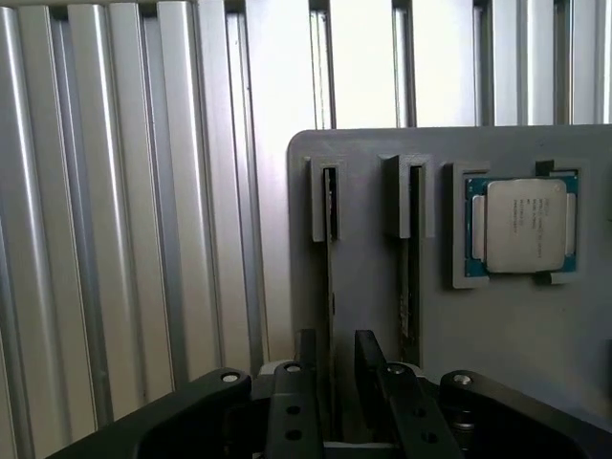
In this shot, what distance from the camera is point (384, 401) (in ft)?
0.30

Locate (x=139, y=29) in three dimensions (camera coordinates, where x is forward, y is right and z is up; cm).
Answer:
(18.0, -8.0, 9.9)

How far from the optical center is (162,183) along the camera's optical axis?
0.18m

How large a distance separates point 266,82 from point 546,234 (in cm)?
14.9

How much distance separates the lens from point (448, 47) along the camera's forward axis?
185 mm

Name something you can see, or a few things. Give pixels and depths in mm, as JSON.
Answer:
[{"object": "ram", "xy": [329, 277], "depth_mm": 161}, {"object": "grey holder", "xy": [369, 277], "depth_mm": 182}]

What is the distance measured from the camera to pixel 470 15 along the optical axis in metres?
0.18

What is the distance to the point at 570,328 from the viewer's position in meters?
0.19

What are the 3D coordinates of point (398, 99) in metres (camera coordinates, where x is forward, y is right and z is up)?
(0.186, 0.046, 0.066)

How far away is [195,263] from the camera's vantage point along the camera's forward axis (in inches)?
7.38

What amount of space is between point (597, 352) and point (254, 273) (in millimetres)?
180

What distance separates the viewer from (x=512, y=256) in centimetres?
17.0

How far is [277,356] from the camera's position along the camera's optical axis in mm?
189

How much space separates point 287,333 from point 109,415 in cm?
10.2
